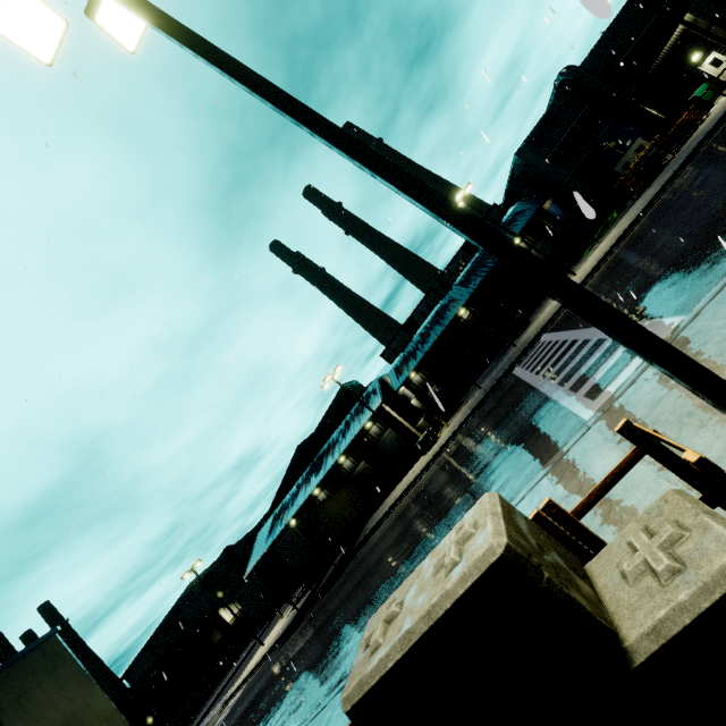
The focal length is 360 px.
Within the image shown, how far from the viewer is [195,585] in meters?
72.3

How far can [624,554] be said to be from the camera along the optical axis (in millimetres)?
2879

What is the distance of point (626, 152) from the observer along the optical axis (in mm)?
30391

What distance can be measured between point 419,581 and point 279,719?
14.6 meters

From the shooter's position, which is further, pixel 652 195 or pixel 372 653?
pixel 652 195

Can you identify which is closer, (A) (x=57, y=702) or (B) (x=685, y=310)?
(A) (x=57, y=702)

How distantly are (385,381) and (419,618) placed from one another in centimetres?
3682

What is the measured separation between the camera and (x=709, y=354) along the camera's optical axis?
5.32 metres

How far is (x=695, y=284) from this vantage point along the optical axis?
8.08m

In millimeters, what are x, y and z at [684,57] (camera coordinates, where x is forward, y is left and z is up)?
(24750, -21927, 20844)

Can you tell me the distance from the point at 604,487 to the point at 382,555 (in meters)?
15.8

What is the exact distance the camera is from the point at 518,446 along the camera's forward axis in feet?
35.7

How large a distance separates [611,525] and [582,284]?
1971 cm

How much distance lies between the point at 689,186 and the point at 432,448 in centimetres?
1978

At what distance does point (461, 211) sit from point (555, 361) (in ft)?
42.4

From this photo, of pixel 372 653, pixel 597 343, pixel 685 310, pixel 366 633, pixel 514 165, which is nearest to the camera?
pixel 372 653

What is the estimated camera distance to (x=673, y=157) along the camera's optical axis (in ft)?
82.1

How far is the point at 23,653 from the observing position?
5.04 metres

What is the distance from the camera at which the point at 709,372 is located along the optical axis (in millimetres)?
2844

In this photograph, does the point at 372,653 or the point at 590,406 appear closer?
the point at 372,653

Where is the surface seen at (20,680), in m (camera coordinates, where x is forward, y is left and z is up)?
(4.86, 4.58, -4.24)

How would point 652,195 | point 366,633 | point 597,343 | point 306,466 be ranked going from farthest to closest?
1. point 306,466
2. point 652,195
3. point 597,343
4. point 366,633

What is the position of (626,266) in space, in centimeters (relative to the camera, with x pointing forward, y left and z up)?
(1504, -1093, 402)
